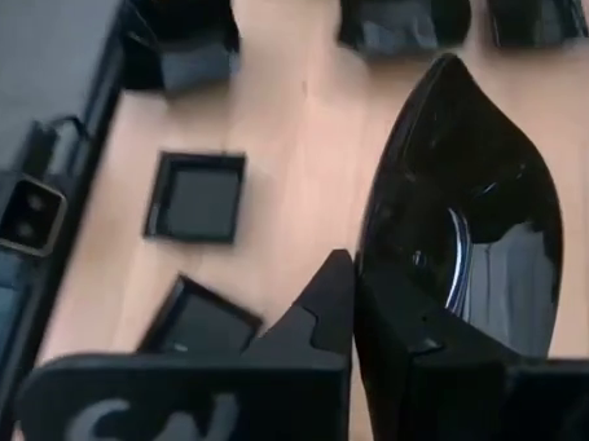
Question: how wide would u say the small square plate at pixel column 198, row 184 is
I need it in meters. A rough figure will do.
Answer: 0.06 m

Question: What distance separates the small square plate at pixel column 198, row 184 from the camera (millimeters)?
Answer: 284 mm

